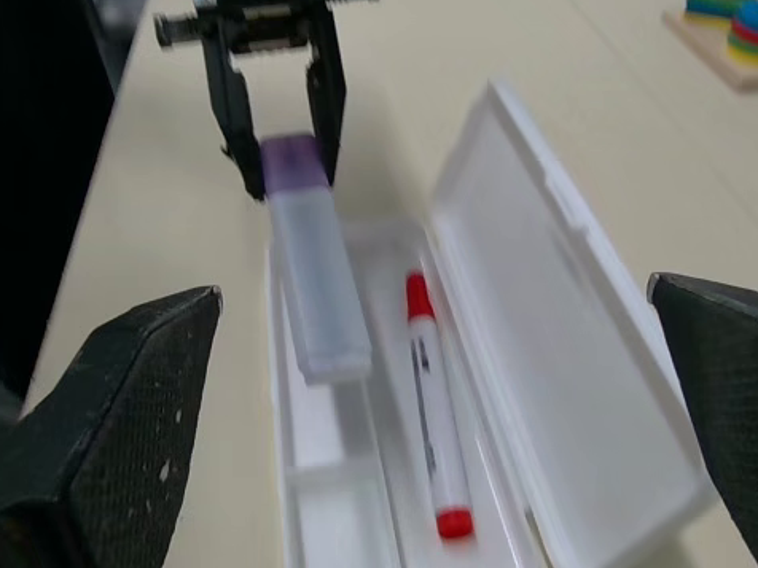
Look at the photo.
**Can you tell how far the red marker at (451, 495) is from the camera in cm? A rough figure will do. Say it as you would aloud.**
Twenty-four centimetres

**Is the breadth of the lilac marker at (319, 288) smaller than 1 centimetre? True or false?**
False

**What's the depth of the lilac marker at (319, 288) in this frame in cm? A rough figure will do. Say it as you would aloud.**
Twenty-two centimetres

